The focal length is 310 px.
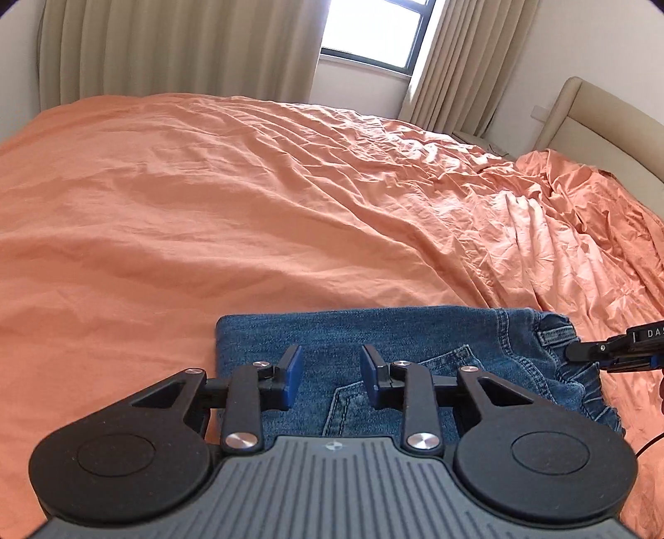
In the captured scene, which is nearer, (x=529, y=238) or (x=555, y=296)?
(x=555, y=296)

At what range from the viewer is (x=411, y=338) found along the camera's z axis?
0.225 meters

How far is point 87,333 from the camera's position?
19.2cm

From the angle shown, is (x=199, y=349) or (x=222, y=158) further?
(x=222, y=158)

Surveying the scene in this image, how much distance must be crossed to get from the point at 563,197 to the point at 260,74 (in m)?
1.312

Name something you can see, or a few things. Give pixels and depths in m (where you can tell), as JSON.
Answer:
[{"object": "denim jeans", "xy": [408, 334], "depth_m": 0.226}, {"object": "bright window", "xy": [373, 29]}, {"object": "padded headboard", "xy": [601, 111]}]

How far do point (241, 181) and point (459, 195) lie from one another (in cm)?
42.8

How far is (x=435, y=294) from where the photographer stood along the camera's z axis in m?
0.333

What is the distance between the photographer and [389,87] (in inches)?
57.97

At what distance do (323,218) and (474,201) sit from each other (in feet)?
1.134

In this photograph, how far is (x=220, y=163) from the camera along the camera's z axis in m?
0.438

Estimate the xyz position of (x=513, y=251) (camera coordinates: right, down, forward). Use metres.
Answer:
(0.285, -0.039, 0.427)

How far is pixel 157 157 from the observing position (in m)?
0.414

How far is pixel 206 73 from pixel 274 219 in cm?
120.6

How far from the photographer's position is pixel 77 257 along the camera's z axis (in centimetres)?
23.6

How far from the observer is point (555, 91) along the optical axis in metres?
1.148

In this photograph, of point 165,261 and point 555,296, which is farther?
point 555,296

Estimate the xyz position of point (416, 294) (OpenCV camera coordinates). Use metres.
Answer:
(0.092, 0.019, 0.325)
